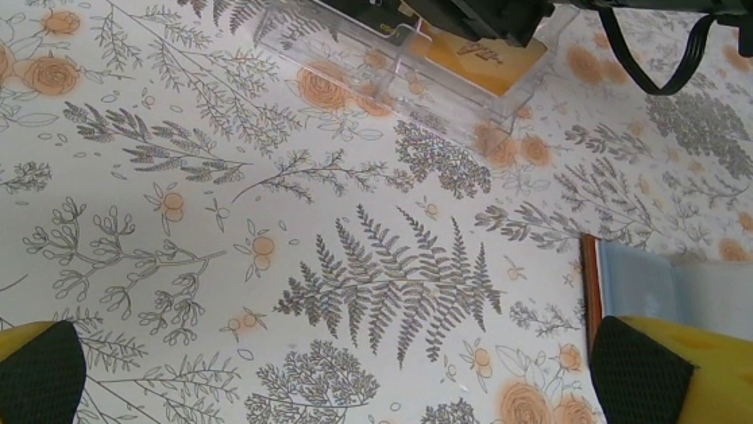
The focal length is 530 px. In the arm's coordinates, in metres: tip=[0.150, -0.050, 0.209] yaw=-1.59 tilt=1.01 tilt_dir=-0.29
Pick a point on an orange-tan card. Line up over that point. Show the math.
Orange-tan card: at (483, 69)
Where the gripper would land: (175, 406)
Gap right in the picture: about 0.191 m
Gap up in the picture: about 0.226 m
Picture right, in the arm's axes = (cos(yaw), sin(yaw)) = (cos(-1.59), sin(-1.59)) = (-0.019, -1.000)
Picture up, in the arm's axes = (-sin(yaw), cos(yaw)) = (1.000, -0.019)
Move = gap right * picture right + gap up * picture up = 0.191 * (-0.019, -1.000) + 0.226 * (1.000, -0.019) = (0.222, -0.195) m
Goal = tip + move = (0.150, -0.050) + (0.222, -0.195) = (0.372, -0.245) m
Distance to move = sqrt(0.222^2 + (-0.195)^2) = 0.295 m
Already lined up (within 0.02 m)? 0.295 >= 0.02, so no
